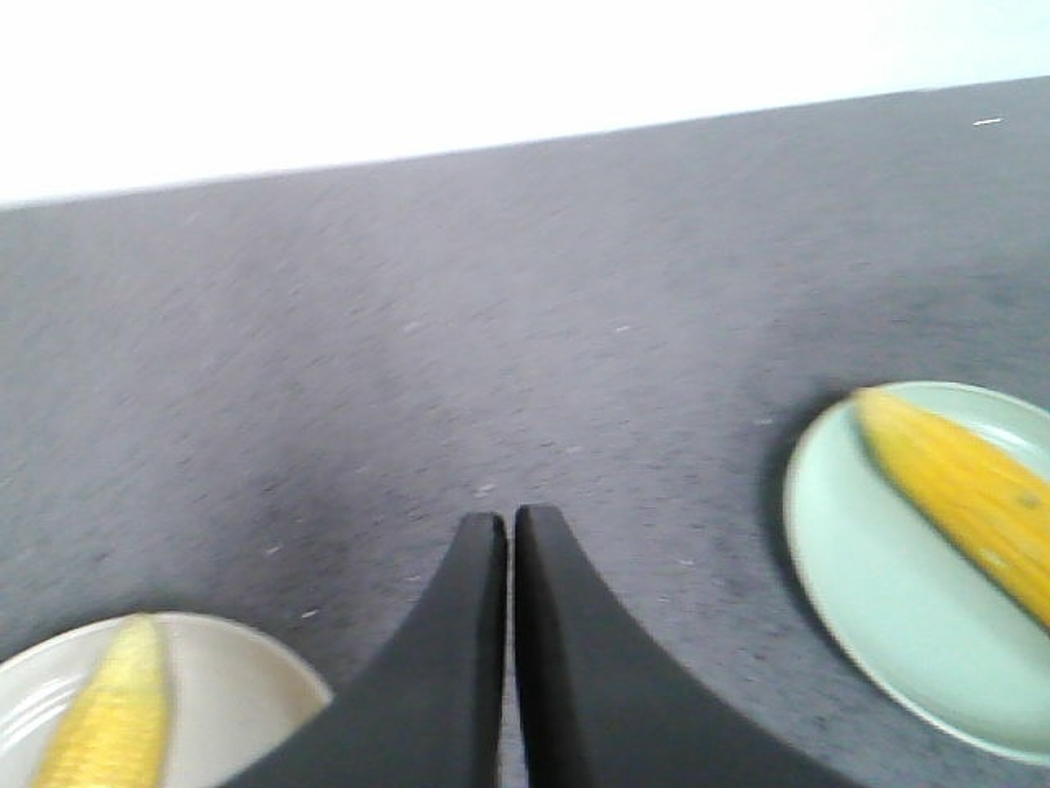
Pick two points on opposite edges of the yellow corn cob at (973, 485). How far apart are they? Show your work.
Actual size ≈ 4.6 cm
Edges: (937, 526), (1003, 453)
Size in the image = √((1003 − 937)² + (526 − 453)²) = 98 px
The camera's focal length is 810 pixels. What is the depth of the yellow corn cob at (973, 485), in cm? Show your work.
Distance from the camera = focal length × actual size ÷ size in the image = 810 × 4.6 ÷ 98 = 38.0 cm
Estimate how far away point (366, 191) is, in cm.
54.2
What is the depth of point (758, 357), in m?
0.479
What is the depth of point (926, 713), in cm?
33.4
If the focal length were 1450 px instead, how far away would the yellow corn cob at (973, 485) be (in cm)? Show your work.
Distance from the camera = focal length × actual size ÷ size in the image = 1450 × 4.6 ÷ 98 = 68.1 cm
